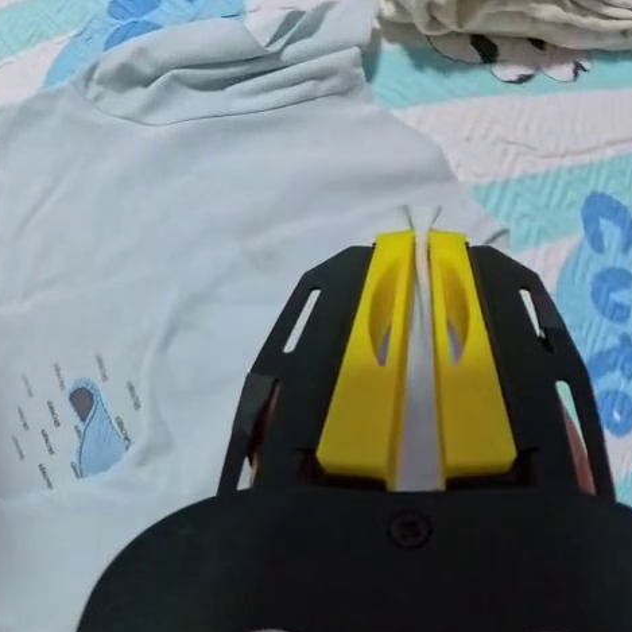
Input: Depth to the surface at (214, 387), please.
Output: approx. 25.2 cm
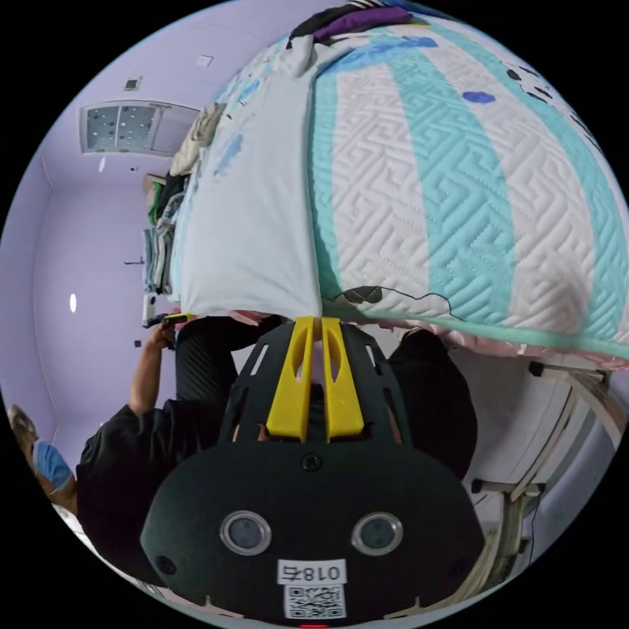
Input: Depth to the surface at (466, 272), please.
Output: approx. 10.4 cm
